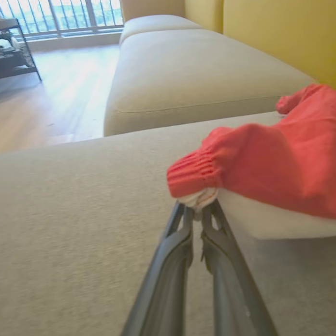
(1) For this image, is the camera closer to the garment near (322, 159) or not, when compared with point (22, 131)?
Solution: yep
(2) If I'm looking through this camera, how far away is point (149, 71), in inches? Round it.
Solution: 26 inches
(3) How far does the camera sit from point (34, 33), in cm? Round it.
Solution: 285 centimeters
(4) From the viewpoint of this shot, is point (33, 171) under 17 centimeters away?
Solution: nope
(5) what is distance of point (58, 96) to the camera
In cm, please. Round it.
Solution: 157 centimeters
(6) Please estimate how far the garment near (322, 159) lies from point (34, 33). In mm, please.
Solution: 3552 millimeters
